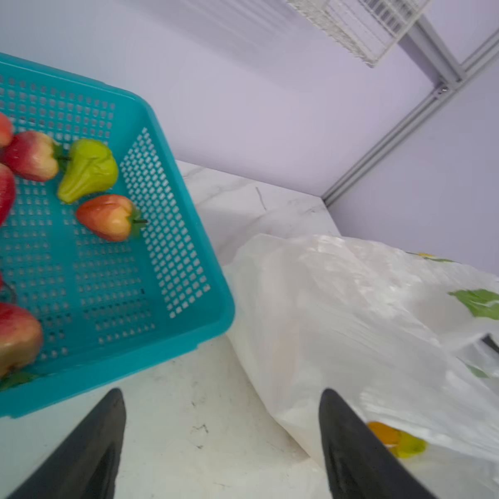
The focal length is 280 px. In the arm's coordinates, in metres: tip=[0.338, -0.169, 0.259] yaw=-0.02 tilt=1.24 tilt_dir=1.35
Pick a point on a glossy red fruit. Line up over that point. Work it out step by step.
Glossy red fruit: pixel (28, 154)
Where the gripper would land: (85, 474)
Offset right in the image ≈ -0.159 m
Offset up in the image ≈ 0.275 m
Image right, in the arm's axes = (cos(yaw), sin(yaw)) = (cos(-0.02), sin(-0.02)) = (1.000, -0.020)
Image up, in the arm's axes = (-sin(yaw), cos(yaw)) = (0.020, 1.000)
Move = offset right × image right + offset up × image up = -0.159 × (1.000, -0.020) + 0.275 × (0.020, 1.000) = (-0.153, 0.278) m
New position = tip + move = (0.338, -0.169) + (-0.153, 0.278) = (0.185, 0.109) m
Length of the move = √((-0.153)² + 0.278²) = 0.317 m
Already lined up (within 0.02 m)? 0.317 ≥ 0.02, so no
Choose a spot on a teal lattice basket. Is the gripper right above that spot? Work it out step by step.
Teal lattice basket: pixel (128, 302)
Where the gripper would land: (85, 474)
Offset right in the image ≈ 0.001 m
Offset up in the image ≈ 0.159 m
Image right, in the arm's axes = (cos(yaw), sin(yaw)) = (cos(-0.02), sin(-0.02)) = (1.000, -0.020)
Image up, in the arm's axes = (-sin(yaw), cos(yaw)) = (0.020, 1.000)
Move = offset right × image right + offset up × image up = 0.001 × (1.000, -0.020) + 0.159 × (0.020, 1.000) = (0.004, 0.159) m
New position = tip + move = (0.338, -0.169) + (0.004, 0.159) = (0.342, -0.010) m
Length of the move = √(0.004² + 0.159²) = 0.159 m
Lined up (within 0.02 m)? 0.159 ≥ 0.02, so no
